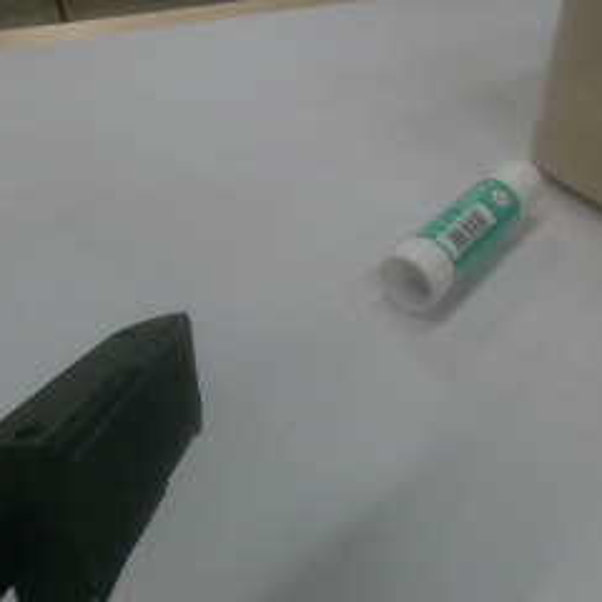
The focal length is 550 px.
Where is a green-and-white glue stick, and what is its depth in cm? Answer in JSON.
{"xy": [420, 269], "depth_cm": 19.3}
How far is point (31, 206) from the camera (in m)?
0.233
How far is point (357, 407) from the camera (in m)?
0.175
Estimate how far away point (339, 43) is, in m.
0.404
